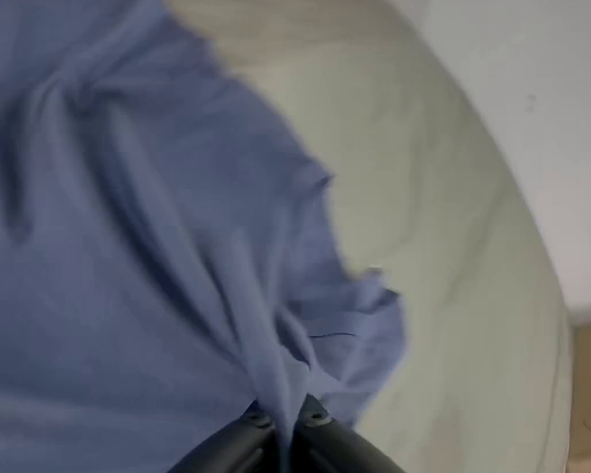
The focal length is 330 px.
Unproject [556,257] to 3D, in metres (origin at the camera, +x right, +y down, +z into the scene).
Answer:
(0.912, 0.053, 0.910)

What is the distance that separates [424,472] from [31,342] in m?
0.340

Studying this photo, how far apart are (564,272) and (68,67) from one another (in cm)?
136.1

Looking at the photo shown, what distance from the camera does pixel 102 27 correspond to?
0.189m

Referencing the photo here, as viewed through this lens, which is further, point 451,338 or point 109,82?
point 451,338

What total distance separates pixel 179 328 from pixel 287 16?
1.289 ft

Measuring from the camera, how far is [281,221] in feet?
0.773

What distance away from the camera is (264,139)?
25.5 centimetres

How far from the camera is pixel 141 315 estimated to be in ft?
0.533

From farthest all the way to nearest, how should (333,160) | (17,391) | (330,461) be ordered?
(333,160), (17,391), (330,461)

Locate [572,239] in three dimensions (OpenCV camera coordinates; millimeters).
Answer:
(930, -13, 846)

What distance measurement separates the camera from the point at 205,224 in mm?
202

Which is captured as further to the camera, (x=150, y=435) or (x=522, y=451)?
(x=522, y=451)

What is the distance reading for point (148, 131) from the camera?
0.659 ft

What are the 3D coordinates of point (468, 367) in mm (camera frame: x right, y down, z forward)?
(220, 161, 353)

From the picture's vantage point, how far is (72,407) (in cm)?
12.3

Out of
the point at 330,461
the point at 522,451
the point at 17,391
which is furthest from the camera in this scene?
the point at 522,451

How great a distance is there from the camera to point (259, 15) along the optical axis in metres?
0.329

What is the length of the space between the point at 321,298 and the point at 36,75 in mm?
259

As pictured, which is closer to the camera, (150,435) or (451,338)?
(150,435)

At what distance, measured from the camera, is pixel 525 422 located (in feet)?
1.508

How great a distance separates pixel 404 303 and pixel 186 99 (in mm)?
262

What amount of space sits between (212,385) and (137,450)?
0.056 metres
